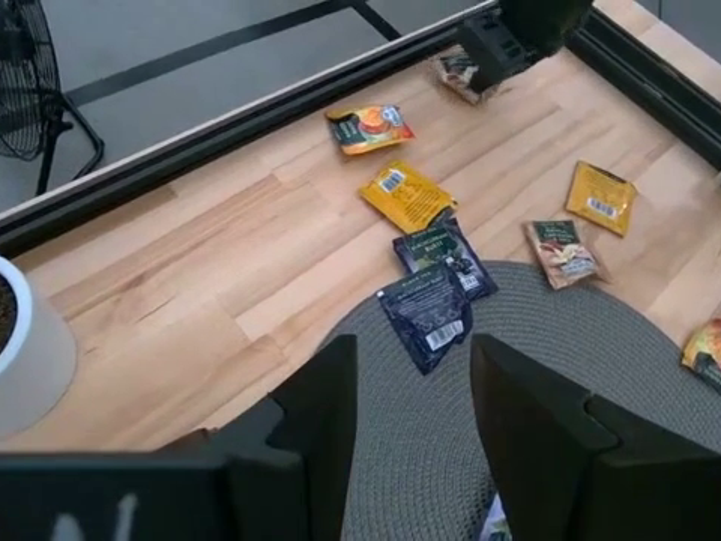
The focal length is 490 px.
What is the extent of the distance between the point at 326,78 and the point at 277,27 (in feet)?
5.105

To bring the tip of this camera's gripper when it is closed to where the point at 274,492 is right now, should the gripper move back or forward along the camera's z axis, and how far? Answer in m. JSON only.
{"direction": "back", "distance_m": 0.063}

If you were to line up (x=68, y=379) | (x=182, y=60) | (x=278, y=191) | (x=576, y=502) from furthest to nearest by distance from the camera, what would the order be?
1. (x=182, y=60)
2. (x=278, y=191)
3. (x=68, y=379)
4. (x=576, y=502)

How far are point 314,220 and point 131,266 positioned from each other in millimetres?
146

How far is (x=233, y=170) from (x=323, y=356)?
362 mm

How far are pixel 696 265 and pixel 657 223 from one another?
54 millimetres

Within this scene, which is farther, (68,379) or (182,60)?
(182,60)

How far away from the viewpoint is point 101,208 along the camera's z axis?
1.248ft

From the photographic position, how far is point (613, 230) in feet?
1.512

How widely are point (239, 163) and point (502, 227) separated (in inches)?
9.57

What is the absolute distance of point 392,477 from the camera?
1.066 feet

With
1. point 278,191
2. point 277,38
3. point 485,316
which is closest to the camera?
point 485,316

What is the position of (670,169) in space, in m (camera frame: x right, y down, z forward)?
(0.341, -0.111, 0.523)

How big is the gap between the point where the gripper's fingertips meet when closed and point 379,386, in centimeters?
25.2

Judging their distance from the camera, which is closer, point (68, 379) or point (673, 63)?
point (68, 379)

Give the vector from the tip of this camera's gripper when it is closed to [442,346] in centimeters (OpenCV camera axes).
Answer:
(4.8, 3.6, 24.8)

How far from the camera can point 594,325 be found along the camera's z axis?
408 mm

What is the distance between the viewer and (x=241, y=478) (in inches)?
1.49

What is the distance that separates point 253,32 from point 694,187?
1678 millimetres

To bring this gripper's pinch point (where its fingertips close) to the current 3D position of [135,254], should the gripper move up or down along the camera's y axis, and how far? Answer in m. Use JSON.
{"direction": "up", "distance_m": 0.032}

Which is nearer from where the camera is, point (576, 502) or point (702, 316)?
point (576, 502)

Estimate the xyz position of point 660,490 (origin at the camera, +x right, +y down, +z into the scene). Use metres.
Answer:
(0.029, 0.022, 0.046)

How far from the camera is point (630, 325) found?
1.357 feet

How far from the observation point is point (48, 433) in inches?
12.02

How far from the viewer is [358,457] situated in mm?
327

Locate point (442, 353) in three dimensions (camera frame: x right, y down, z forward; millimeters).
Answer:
(61, 62, 363)

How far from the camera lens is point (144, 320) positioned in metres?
0.349
